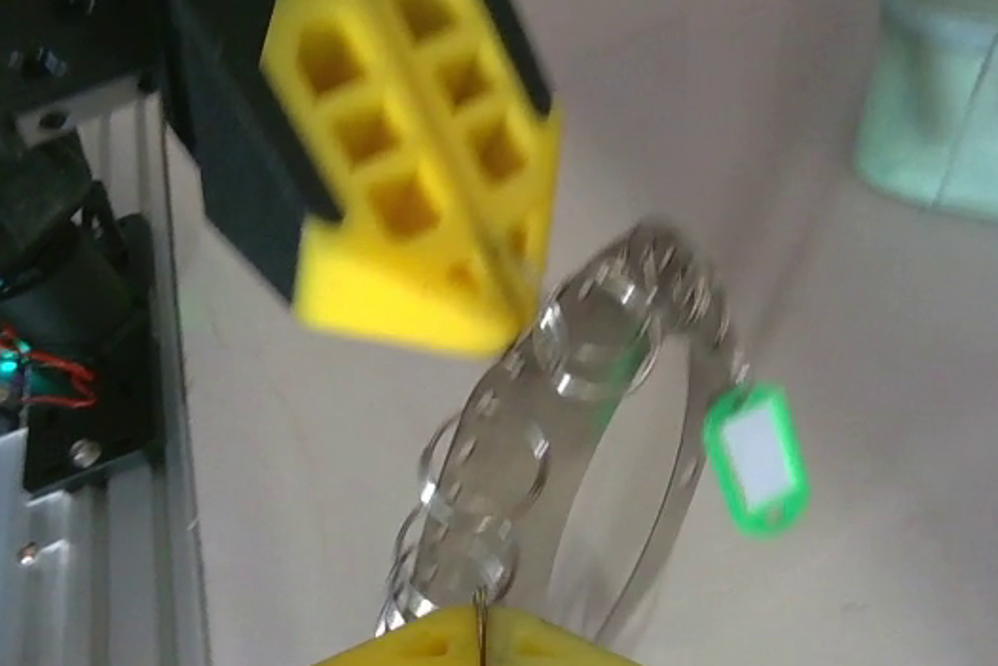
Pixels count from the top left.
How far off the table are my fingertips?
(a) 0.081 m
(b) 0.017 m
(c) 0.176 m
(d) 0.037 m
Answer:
c
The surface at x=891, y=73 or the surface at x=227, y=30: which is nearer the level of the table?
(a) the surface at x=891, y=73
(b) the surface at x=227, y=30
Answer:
a
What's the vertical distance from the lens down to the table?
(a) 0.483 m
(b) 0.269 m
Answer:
b
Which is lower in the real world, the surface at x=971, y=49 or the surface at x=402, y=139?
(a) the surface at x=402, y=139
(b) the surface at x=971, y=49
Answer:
b
